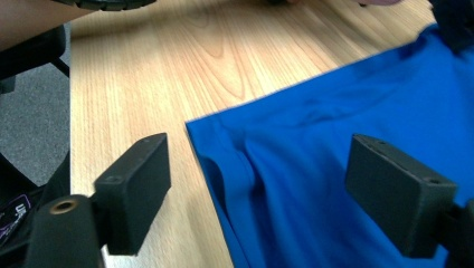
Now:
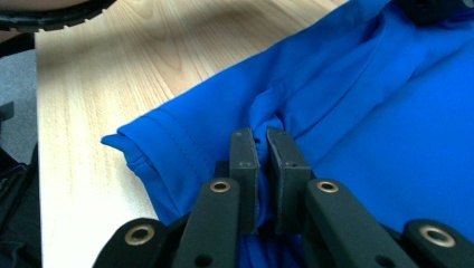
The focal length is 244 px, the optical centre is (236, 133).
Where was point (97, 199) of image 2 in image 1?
out of view
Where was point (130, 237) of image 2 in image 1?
on the gripper
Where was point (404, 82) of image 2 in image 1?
out of view
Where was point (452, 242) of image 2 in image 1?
on the gripper
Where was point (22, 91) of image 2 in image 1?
hidden
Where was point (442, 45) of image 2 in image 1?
out of view
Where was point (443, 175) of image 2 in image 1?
out of view
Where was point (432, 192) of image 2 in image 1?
out of view
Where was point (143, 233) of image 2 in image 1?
on the gripper
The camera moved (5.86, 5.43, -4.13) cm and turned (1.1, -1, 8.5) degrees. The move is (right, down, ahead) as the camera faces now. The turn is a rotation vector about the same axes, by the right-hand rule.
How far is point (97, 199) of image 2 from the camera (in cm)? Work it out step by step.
Match in image 1: out of view, so can't triangulate
Estimated depth ≈ 12.3 cm
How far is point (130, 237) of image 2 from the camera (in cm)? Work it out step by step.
Match in image 1: it moves with the camera, so can't triangulate
Estimated depth ≈ 5.5 cm
